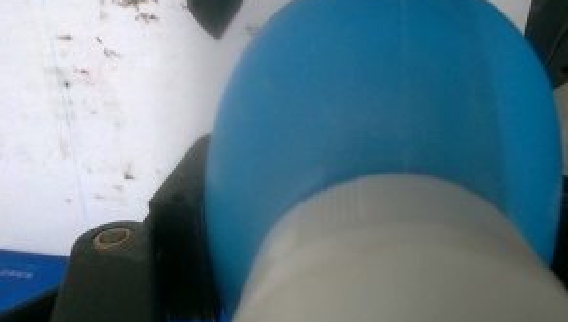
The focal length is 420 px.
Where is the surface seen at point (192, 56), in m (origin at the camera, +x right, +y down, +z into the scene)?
(-0.058, -0.067, 0.273)

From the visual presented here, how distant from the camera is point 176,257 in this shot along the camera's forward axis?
0.316ft

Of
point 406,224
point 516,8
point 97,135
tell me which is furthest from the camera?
point 97,135

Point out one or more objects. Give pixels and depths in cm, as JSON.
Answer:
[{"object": "white sheet", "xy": [20, 58], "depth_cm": 29.3}]

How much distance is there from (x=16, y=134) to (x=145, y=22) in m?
0.137

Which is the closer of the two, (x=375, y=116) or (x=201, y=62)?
(x=375, y=116)

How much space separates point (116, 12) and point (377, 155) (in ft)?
0.810

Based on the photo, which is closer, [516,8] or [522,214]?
[522,214]

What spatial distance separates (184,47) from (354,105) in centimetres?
21.7

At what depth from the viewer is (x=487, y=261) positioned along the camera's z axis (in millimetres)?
56

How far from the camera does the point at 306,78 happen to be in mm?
82

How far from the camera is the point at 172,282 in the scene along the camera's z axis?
98 millimetres

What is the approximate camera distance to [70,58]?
287mm

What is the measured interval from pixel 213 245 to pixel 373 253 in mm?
46

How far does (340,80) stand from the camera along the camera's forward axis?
0.262ft

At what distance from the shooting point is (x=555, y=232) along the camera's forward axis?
8.5cm

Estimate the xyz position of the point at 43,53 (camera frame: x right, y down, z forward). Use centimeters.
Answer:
(-16.0, -7.3, 28.9)

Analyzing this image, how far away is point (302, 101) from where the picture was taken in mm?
82
